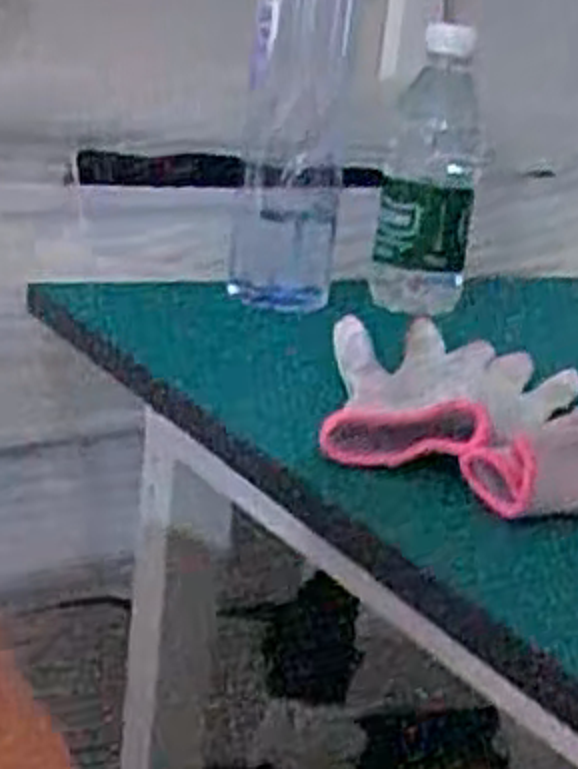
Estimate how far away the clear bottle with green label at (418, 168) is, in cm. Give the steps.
Edge pixels: (455, 23), (409, 315)
True size ≈ 18.9 cm
Size in pixels = √((455 − 409)² + (315 − 23)²) = 296 px
Focal length ≈ 1190 px
Depth = focal length × true size ÷ size in pixels = 1190 × 18.9 ÷ 296 = 76.0 cm
